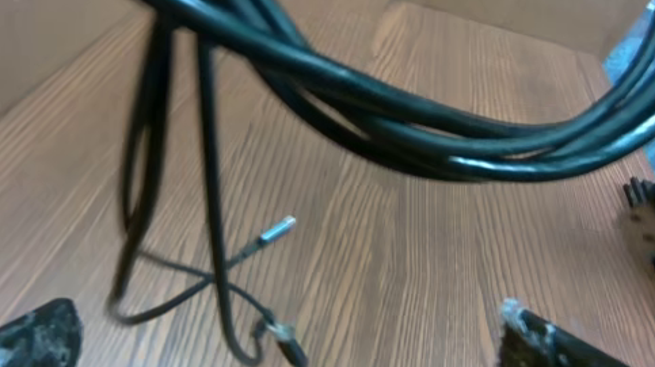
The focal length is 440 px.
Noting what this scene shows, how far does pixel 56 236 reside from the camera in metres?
0.38

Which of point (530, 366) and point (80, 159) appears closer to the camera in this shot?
point (530, 366)

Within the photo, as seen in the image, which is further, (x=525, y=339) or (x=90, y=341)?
(x=90, y=341)

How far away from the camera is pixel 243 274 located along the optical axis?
39.6 cm

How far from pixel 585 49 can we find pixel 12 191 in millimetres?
979

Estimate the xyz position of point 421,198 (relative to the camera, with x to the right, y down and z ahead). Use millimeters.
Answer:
(106, 17, 512)

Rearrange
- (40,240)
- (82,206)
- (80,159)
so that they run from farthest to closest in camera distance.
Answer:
(80,159), (82,206), (40,240)

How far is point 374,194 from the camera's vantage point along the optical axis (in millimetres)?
500

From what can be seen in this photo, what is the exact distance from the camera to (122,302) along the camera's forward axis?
1.156 feet

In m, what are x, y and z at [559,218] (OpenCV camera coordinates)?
(0.272, 0.041, 0.537)

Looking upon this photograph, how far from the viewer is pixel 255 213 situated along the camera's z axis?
445 mm

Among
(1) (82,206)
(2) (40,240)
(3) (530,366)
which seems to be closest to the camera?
(3) (530,366)

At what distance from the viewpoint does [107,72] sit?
0.55 meters

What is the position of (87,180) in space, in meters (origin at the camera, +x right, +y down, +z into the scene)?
(-0.242, -0.003, 0.427)

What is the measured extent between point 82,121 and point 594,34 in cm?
90.2

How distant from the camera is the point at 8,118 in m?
0.46

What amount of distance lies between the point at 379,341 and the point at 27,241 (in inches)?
12.53

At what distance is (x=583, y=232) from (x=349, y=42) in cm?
43.6

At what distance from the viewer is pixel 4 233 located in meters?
0.37

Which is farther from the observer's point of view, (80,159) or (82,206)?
(80,159)

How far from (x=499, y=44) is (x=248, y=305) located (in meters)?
0.70

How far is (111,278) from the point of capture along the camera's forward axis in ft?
1.20

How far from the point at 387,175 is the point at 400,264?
0.401ft
